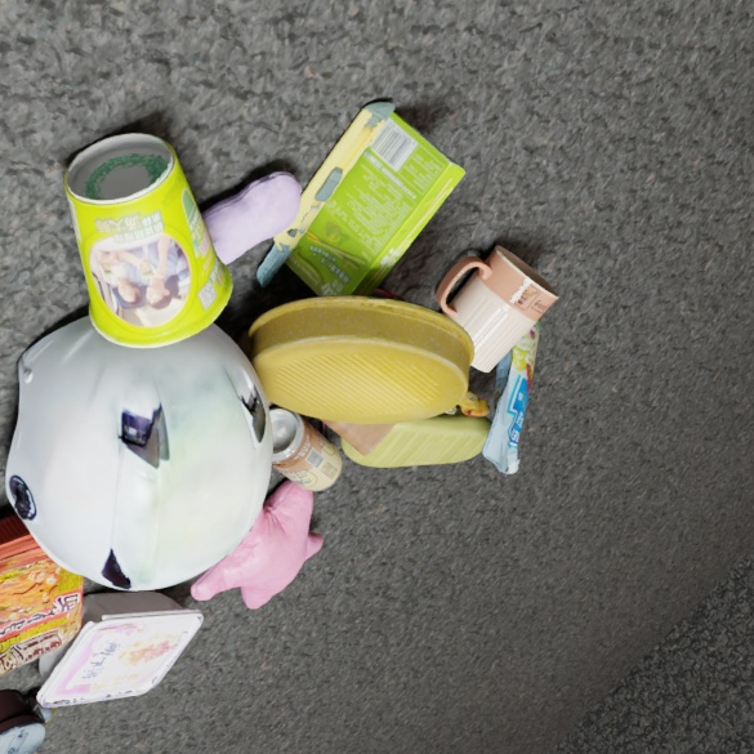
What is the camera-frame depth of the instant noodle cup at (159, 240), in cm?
85.3
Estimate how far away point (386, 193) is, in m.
0.984
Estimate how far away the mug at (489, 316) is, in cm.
121.7
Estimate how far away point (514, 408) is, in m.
1.276
